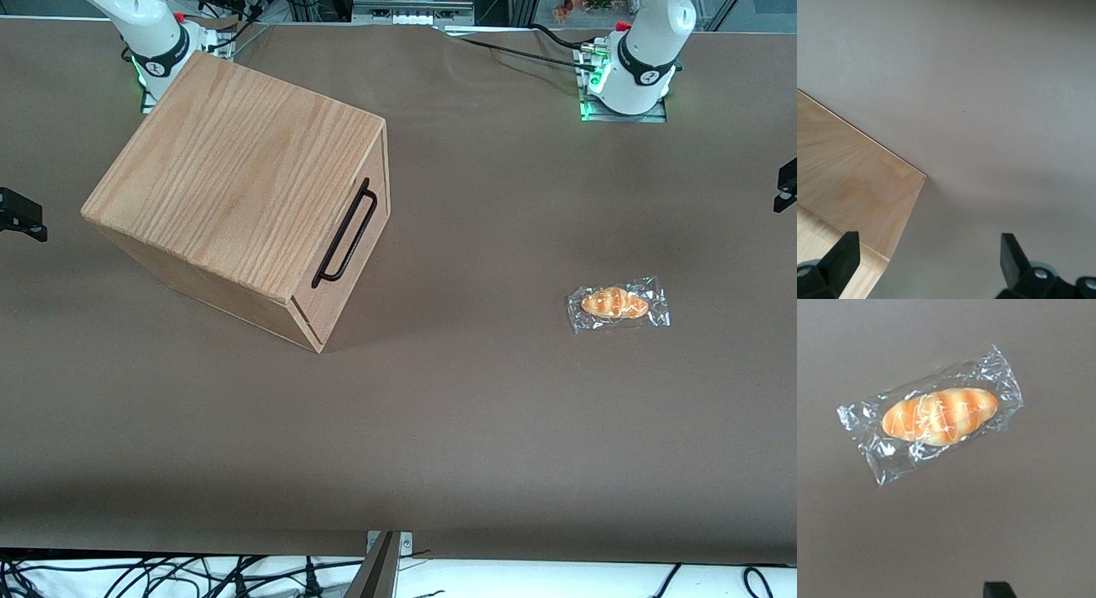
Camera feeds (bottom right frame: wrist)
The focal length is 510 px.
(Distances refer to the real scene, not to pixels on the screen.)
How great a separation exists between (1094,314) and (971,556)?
323mm

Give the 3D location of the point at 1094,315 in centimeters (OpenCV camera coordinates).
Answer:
(16.9, -15.6, 60.7)

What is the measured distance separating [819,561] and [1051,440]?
0.314 metres

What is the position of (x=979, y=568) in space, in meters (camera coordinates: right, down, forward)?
(0.037, 0.145, 0.644)

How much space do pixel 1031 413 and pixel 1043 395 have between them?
1.00 inches

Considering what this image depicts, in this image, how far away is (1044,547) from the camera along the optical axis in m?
0.652

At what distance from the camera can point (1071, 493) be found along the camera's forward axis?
0.645 meters

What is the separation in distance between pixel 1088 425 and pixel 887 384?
0.246 m

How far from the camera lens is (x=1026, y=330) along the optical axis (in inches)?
23.52

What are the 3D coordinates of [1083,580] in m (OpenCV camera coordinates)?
(0.164, 0.160, 0.668)

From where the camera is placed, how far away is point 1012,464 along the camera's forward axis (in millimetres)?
627

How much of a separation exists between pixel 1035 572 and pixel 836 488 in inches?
10.44

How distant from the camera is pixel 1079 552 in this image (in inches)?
26.00

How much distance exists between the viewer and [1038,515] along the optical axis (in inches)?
25.34

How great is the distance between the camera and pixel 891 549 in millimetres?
622

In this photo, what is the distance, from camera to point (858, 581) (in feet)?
2.047

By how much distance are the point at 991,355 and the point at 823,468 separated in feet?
0.782

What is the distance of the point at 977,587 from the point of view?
0.648 meters
